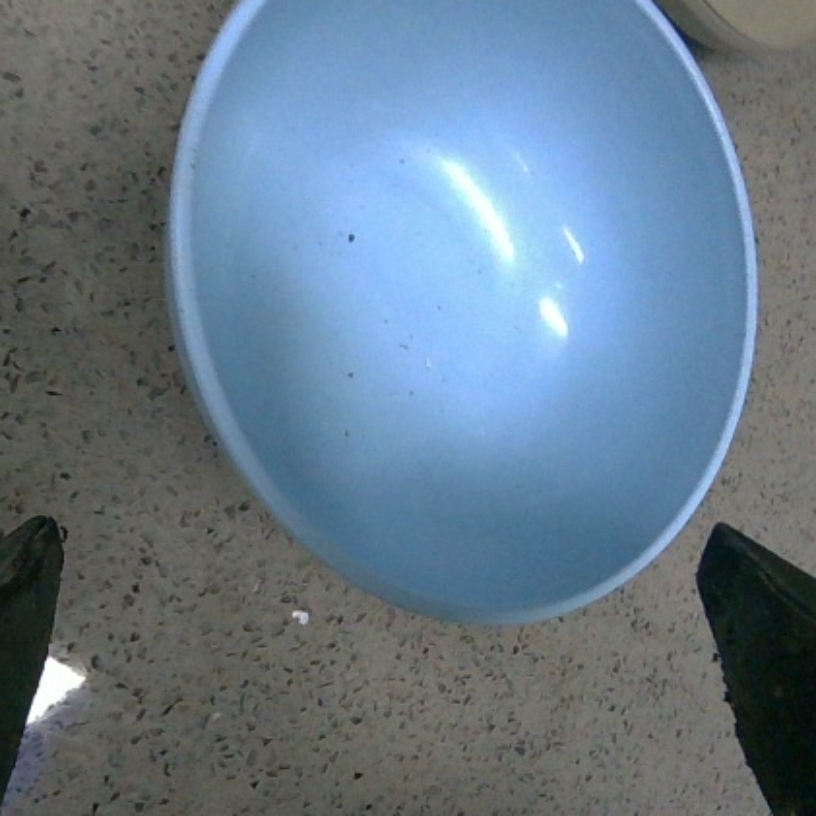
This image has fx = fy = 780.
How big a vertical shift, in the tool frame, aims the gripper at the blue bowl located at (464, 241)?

up: 5 mm

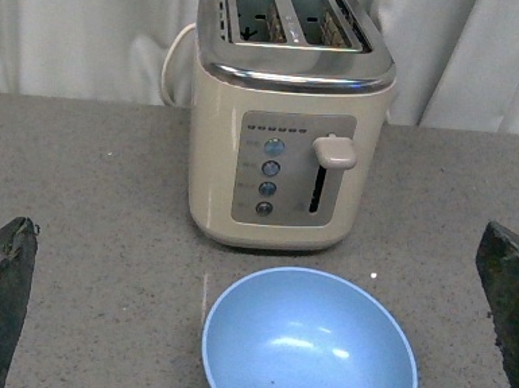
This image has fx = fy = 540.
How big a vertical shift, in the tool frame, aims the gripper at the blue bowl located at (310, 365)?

down: 269 mm

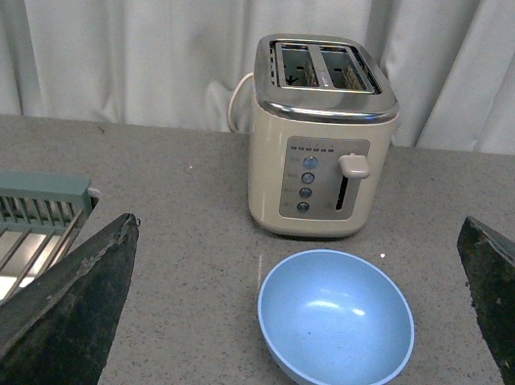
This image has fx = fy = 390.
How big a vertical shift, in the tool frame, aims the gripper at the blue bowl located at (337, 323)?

down: 270 mm

